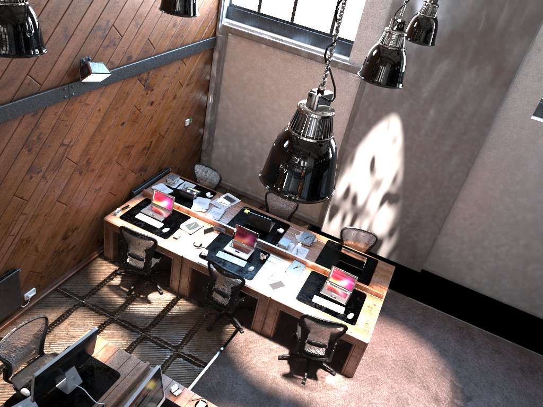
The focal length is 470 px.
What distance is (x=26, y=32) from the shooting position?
328cm

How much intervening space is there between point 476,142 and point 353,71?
215 cm

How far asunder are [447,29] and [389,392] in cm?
494

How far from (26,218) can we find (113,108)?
5.90 feet

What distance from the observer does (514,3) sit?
5946 millimetres

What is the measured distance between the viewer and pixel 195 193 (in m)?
7.69

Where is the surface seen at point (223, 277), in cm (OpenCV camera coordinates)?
(-63, 97, 613)

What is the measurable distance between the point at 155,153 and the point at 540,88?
230 inches

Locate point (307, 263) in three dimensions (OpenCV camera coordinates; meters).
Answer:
(0.53, 0.87, 6.83)

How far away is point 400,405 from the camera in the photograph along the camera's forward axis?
20.0 feet

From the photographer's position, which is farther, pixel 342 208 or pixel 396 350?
pixel 342 208

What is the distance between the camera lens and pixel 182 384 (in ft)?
18.9

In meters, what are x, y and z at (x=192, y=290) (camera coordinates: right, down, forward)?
(-1.17, 1.28, 6.96)

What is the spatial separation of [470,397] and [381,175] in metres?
3.51

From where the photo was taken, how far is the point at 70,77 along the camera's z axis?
5386mm

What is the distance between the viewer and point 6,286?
5617mm

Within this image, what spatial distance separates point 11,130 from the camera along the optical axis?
16.2 ft

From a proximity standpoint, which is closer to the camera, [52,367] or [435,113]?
[52,367]

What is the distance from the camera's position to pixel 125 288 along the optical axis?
6837 millimetres

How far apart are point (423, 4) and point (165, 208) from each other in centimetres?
462

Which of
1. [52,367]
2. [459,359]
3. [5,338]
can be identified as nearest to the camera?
[52,367]

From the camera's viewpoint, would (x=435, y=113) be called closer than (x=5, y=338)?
No

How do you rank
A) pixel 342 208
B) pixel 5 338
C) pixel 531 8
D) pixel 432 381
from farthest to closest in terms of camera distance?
pixel 342 208 → pixel 432 381 → pixel 531 8 → pixel 5 338
